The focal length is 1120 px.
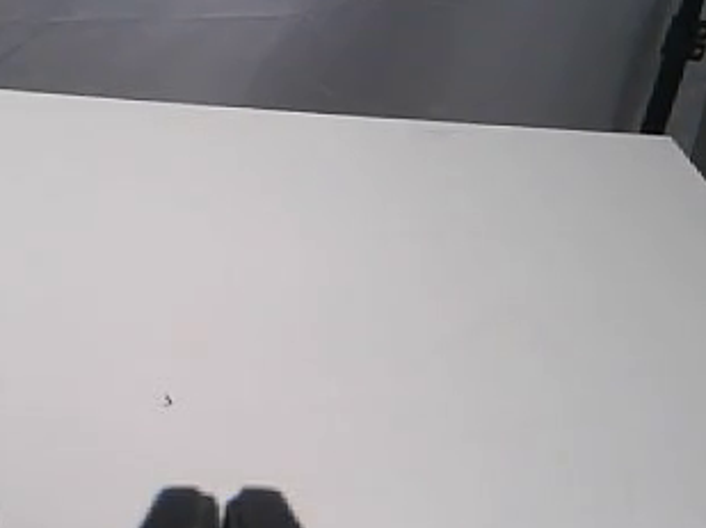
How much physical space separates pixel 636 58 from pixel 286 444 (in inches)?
33.68

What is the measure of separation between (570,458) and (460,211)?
191 millimetres

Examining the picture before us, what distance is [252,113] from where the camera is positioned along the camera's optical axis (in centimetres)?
66.7

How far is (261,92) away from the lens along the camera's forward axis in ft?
3.723

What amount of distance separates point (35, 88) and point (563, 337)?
29.63 inches

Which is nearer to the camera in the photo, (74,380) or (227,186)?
(74,380)

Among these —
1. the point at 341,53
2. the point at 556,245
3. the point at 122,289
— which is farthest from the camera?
the point at 341,53

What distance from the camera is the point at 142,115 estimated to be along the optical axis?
643 mm

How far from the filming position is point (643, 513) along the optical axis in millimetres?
411

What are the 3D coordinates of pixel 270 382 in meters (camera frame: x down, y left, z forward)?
(0.047, 0.032, 0.444)

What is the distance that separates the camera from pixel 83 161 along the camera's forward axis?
58.6 cm

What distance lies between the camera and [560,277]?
0.549 m

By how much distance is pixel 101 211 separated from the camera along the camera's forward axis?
1.776 ft

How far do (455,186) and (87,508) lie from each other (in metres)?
0.313

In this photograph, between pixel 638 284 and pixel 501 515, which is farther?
pixel 638 284

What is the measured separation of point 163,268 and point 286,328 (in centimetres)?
6.8

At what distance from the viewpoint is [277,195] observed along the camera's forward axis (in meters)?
0.583

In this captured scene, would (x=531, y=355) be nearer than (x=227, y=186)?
Yes

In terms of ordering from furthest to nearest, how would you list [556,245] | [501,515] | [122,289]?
[556,245] → [122,289] → [501,515]

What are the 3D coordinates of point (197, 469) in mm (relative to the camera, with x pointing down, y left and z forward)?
(73, 55, 395)

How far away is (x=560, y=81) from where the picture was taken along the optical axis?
117.0 cm

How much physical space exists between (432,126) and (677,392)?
0.258 m

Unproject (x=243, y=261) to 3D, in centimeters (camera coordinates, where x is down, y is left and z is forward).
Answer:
(-0.1, 5.1, 52.0)
